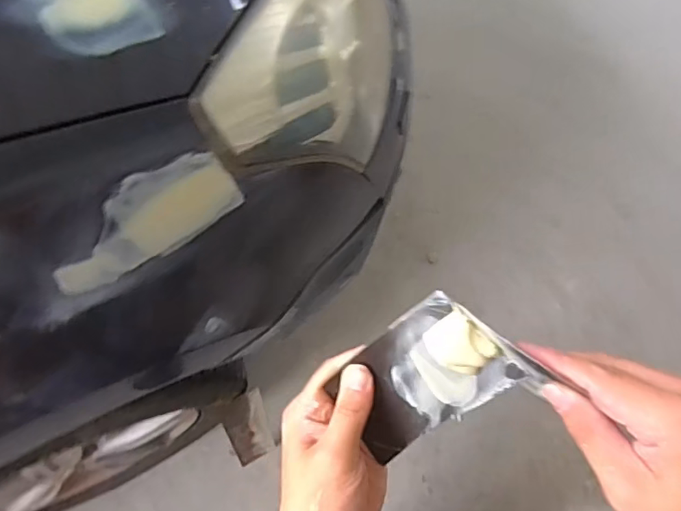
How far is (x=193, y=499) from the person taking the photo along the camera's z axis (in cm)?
120.7

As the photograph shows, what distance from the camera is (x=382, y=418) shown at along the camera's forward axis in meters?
0.365

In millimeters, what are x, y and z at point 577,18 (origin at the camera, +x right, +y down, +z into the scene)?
(817, -817, 1892)

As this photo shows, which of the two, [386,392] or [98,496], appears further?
[98,496]

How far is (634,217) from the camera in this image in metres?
1.658

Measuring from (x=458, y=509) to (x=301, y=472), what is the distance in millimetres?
1073

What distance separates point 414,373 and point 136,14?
39.8cm

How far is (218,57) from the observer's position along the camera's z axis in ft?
1.716

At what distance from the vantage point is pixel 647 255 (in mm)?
1622

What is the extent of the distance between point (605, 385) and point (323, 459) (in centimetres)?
16.6

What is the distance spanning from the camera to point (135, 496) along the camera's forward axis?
1177mm

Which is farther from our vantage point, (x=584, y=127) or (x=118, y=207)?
(x=584, y=127)

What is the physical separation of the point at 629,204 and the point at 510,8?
2.826 feet

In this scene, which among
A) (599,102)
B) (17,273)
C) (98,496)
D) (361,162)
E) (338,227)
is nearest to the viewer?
(17,273)

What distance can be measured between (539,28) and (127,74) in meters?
1.851

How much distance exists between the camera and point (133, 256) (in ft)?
1.700

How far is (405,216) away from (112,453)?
897mm

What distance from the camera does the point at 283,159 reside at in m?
0.593

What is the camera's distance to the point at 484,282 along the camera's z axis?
4.557 ft

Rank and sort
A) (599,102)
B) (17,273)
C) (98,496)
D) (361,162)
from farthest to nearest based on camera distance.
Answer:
(599,102) > (98,496) > (361,162) > (17,273)

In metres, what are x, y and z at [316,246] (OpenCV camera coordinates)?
(-0.041, -0.015, 0.914)

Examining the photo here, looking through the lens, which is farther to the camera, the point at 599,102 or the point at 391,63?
the point at 599,102

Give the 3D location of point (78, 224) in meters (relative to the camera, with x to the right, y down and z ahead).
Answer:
(-0.222, -0.026, 0.464)
